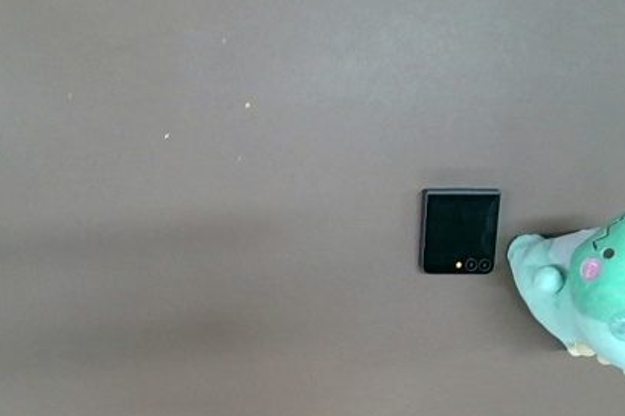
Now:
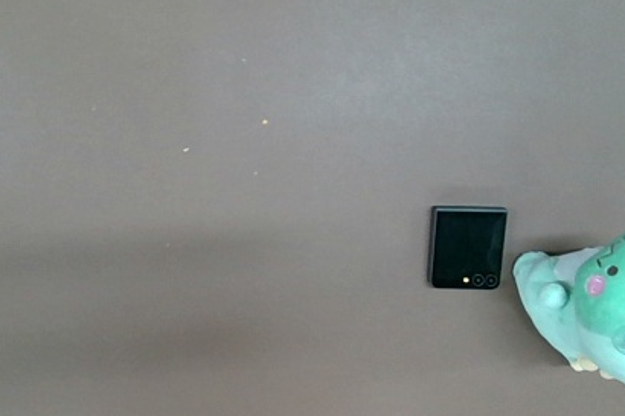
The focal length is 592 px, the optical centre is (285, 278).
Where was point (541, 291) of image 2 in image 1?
[536, 276]
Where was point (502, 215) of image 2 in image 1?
[495, 197]
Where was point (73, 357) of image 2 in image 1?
[59, 351]
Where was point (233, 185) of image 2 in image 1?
[217, 171]
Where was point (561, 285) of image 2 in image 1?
[556, 269]
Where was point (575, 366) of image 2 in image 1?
[572, 351]
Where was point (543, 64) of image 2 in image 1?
[536, 39]
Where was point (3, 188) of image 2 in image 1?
out of view
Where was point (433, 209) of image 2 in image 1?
[424, 192]
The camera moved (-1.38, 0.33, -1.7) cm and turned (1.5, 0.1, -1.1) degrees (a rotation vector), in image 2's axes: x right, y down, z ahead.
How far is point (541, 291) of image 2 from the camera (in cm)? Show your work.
In image 1: (536, 276)
Lens distortion: small
Without the rotation = (536, 276) rotated by (-1.5, -0.1, 1.1) degrees = (535, 296)
Disparity in x = 535 - 541 = -6 px, too small to triangulate
Estimated depth ~ 52.1 cm
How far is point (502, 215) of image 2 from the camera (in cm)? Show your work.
In image 1: (495, 197)
Lens distortion: small
Without the rotation = (495, 197) rotated by (-1.5, -0.1, 1.1) degrees = (495, 217)
Disparity in x = 495 - 502 = -7 px, too small to triangulate
Estimated depth ~ 58.4 cm
